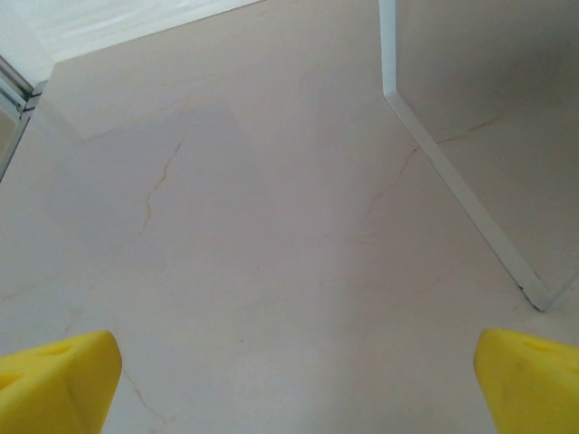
The camera's distance to the point at column 68, row 64 is greater than its distance to the point at column 90, row 156 by 115 millimeters.
The difference in camera distance, the point at column 186, row 35 minus the point at column 217, row 315, is 205 millimeters.
The Euclidean distance from the point at column 179, row 287 to the point at column 186, row 35 measures 339 millimeters.
